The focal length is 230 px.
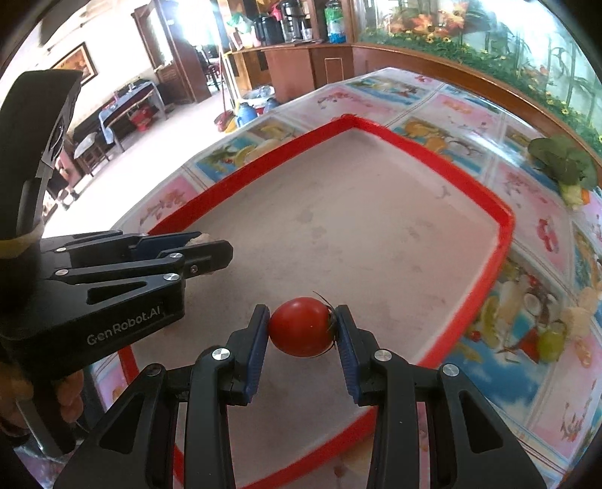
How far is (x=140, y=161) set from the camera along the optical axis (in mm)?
2051

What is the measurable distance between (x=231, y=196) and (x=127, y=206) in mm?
2054

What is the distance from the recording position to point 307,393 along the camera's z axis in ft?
0.377

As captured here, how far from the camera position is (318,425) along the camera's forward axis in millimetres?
104

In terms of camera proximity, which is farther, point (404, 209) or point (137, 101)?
point (137, 101)

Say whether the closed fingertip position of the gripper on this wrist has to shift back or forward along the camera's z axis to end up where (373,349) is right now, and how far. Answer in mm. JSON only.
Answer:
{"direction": "back", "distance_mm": 50}

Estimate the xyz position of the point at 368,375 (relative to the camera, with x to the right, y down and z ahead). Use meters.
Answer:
(0.024, 0.043, 0.069)

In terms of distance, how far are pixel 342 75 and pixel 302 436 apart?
1508 mm

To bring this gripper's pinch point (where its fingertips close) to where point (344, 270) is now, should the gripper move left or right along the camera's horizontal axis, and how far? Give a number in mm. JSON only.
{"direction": "right", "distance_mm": 29}

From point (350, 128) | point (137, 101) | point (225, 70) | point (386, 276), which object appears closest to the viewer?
point (386, 276)

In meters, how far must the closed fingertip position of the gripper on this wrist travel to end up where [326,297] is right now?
0.024

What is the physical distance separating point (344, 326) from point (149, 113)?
13.953ft

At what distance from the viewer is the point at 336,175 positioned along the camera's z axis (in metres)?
0.204

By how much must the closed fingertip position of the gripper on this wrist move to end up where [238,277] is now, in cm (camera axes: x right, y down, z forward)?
(-4.5, -1.8, 3.3)

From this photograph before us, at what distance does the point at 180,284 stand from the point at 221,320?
0.072 metres

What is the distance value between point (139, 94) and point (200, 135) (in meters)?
1.524

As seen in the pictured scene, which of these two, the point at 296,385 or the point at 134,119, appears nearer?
the point at 296,385

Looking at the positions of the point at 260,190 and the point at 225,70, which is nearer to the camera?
the point at 260,190

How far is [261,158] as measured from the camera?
7.77 inches

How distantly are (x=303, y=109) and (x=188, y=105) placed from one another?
3.691 meters

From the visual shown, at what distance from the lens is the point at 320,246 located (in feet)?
0.549

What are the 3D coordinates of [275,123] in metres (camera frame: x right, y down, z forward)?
(-0.032, -0.170, 0.273)

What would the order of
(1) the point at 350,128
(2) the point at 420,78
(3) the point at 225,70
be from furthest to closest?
1. (3) the point at 225,70
2. (2) the point at 420,78
3. (1) the point at 350,128

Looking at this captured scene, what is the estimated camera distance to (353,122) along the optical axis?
219 mm

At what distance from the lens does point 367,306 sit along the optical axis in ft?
0.454

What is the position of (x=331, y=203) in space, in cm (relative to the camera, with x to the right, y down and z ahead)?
(2.7, -3.9, 18.7)

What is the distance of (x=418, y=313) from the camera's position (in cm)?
13.0
